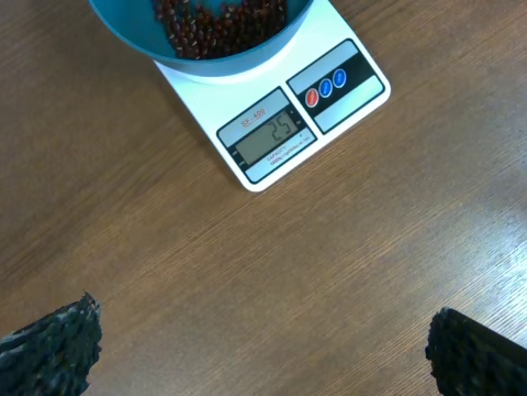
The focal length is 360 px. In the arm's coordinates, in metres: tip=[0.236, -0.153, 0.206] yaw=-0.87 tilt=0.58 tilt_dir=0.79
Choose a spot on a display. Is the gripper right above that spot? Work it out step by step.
Display: at (269, 139)
Spot straight below the gripper: (282, 267)
Gap right in the image ≈ -0.011 m
Gap up in the image ≈ 0.108 m
Image right, in the arm's axes = (cos(yaw), sin(yaw)) = (cos(-0.87), sin(-0.87)) = (0.645, -0.764)
Image up, in the arm's axes = (-sin(yaw), cos(yaw)) = (0.764, 0.645)
Move = gap right * image right + gap up * image up = -0.011 * (0.645, -0.764) + 0.108 * (0.764, 0.645) = (0.075, 0.078) m
Target = tip + move = (0.236, -0.153) + (0.075, 0.078) = (0.311, -0.075) m
Distance to move = sqrt(0.075^2 + 0.078^2) = 0.108 m
Lined up (within 0.02 m)? 0.108 >= 0.02, so no
